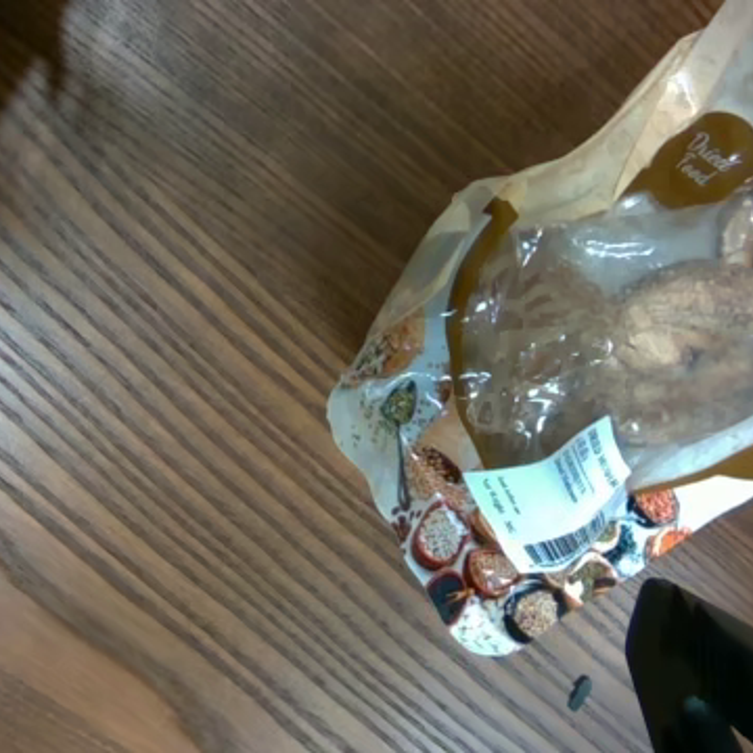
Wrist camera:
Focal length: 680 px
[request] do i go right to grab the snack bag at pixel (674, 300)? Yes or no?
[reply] Yes.
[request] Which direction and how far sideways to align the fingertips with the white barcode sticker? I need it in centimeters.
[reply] Right: 6.6 cm.
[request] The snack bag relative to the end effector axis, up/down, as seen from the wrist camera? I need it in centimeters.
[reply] Up: 2.0 cm.
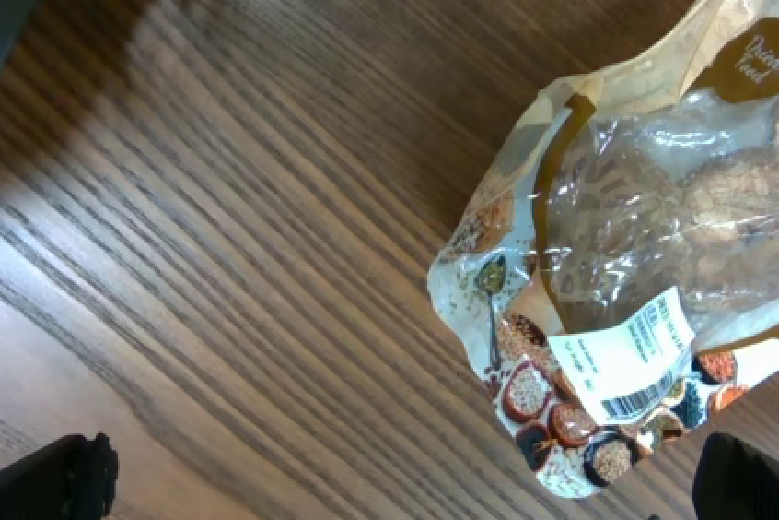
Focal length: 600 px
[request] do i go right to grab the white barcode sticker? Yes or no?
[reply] Yes.
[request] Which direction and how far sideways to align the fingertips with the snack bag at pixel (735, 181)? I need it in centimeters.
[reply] Right: 8.7 cm.
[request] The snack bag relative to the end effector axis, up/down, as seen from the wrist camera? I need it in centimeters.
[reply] Up: 2.2 cm.
